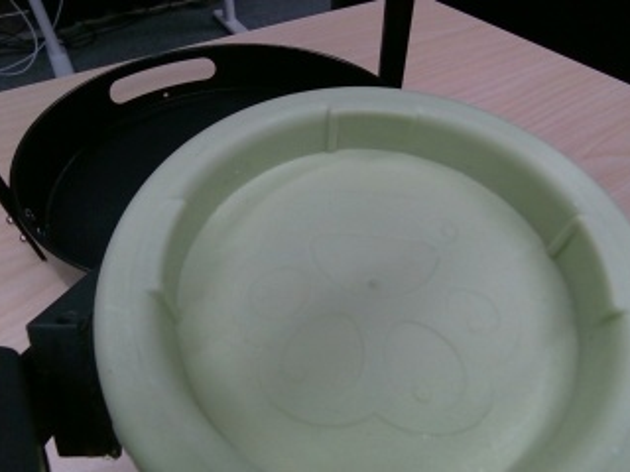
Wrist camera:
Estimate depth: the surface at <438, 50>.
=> approximately 445 mm
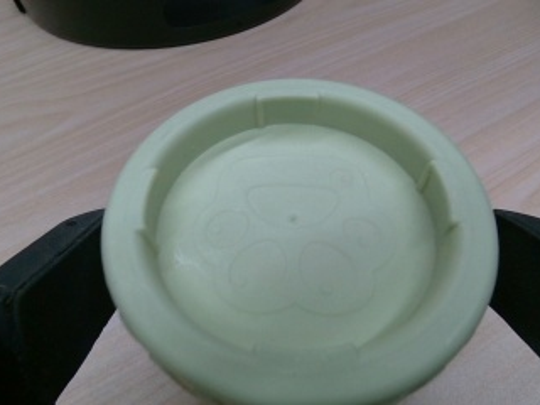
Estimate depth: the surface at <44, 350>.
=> approximately 62 mm
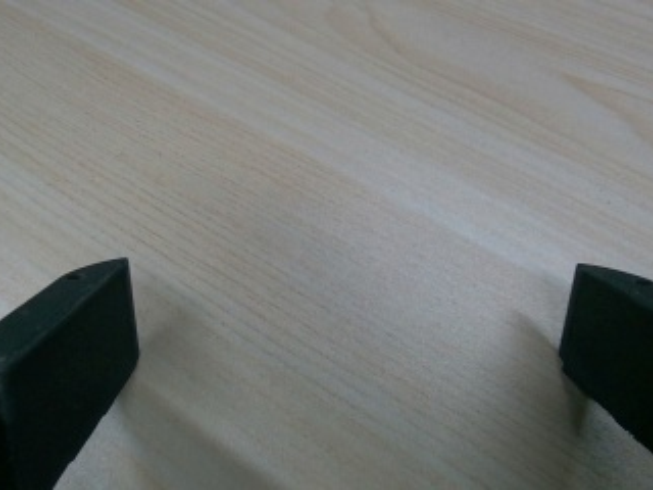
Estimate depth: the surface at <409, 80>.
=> approximately 135 mm
